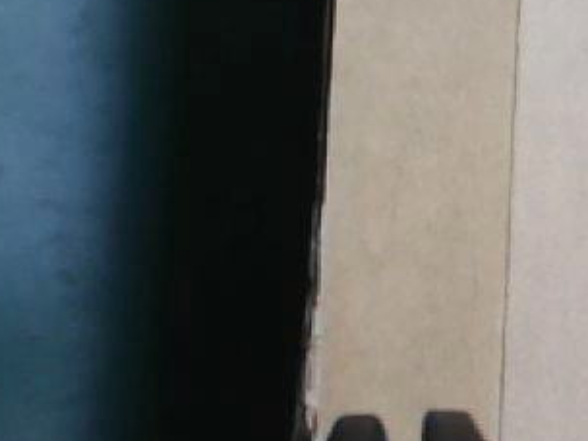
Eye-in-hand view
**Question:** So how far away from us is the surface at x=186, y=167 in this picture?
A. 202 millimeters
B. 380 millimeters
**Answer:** A. 202 millimeters

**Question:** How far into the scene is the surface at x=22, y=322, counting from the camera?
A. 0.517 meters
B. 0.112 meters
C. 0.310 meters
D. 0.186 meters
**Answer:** D. 0.186 meters

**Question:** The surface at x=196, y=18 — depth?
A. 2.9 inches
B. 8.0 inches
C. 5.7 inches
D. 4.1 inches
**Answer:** B. 8.0 inches

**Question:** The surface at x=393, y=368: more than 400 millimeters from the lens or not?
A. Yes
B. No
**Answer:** B. No

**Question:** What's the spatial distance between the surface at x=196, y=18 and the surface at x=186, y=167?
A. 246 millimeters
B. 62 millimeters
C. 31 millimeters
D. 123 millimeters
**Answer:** C. 31 millimeters

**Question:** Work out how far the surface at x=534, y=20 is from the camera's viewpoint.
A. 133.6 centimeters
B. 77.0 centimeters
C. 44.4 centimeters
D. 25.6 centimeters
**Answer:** D. 25.6 centimeters

